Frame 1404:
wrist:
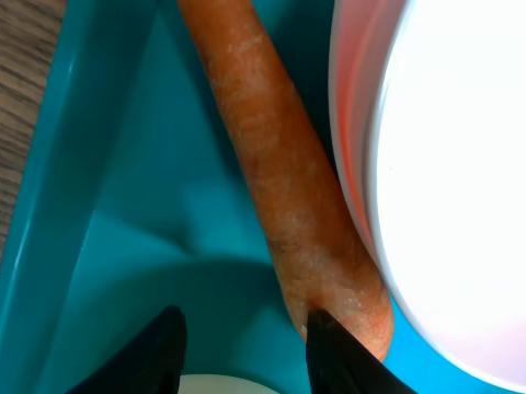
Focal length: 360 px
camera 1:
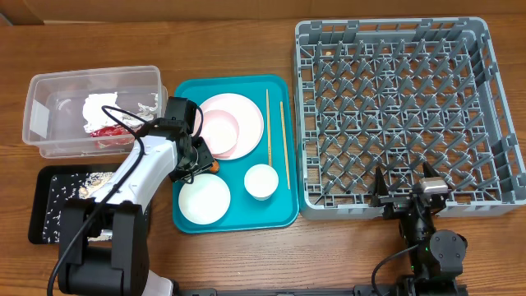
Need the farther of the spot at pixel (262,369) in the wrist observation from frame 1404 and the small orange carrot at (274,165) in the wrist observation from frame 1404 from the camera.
the spot at pixel (262,369) in the wrist observation from frame 1404
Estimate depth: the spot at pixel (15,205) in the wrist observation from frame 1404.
3.4 inches
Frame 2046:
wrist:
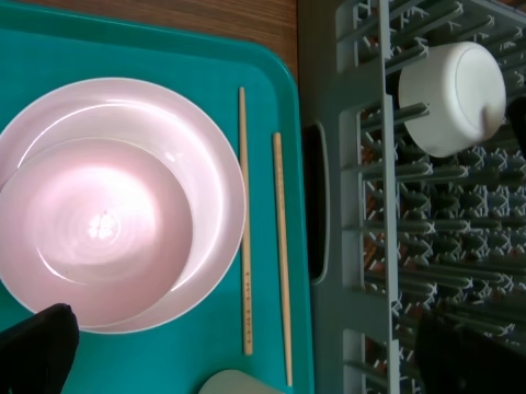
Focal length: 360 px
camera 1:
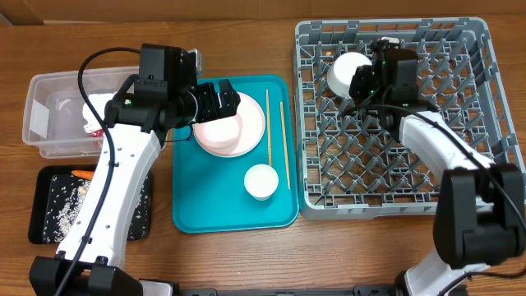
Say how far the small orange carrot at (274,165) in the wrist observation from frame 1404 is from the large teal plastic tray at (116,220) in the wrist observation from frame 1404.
2.1 inches
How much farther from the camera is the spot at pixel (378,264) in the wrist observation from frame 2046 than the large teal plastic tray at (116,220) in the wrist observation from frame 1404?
8.0 inches
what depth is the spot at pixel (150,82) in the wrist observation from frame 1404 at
3.7 inches
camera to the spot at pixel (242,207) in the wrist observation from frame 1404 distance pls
4.4 inches
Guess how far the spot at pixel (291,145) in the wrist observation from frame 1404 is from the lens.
3.5 inches
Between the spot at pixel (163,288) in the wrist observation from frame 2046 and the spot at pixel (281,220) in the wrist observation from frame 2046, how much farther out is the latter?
2.7 inches
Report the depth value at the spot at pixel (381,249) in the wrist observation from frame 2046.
12.1 inches
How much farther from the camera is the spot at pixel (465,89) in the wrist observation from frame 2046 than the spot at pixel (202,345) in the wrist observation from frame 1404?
8.3 inches
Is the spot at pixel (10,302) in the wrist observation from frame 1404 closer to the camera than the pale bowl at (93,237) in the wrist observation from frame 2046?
yes
